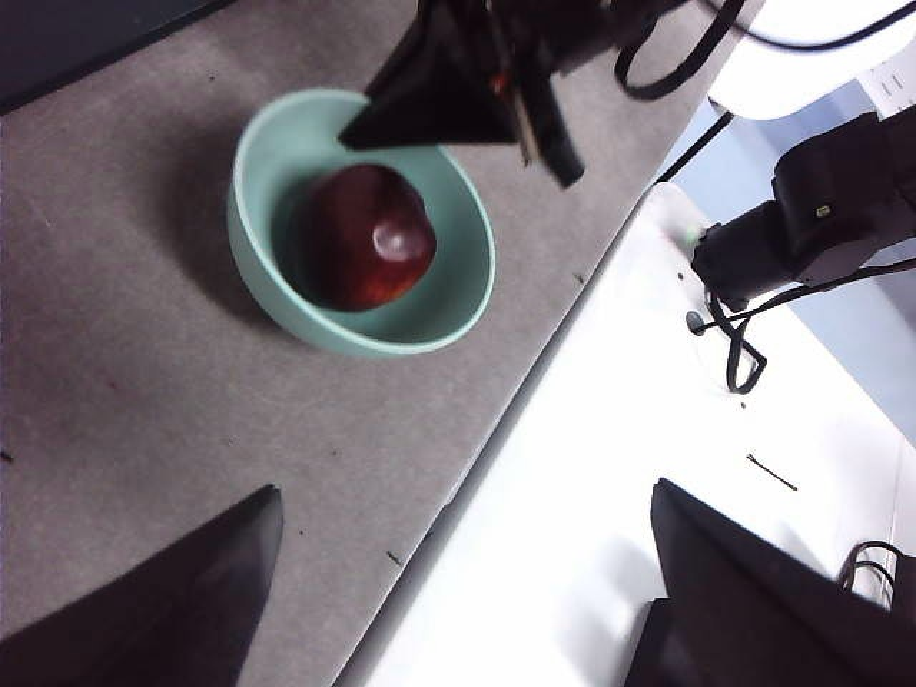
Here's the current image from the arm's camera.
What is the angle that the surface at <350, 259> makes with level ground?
54 deg
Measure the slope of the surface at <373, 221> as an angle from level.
25 deg
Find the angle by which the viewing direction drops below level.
53 deg
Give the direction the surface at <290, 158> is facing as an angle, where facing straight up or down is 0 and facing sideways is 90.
58 deg
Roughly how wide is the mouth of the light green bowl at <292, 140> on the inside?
4.4 in
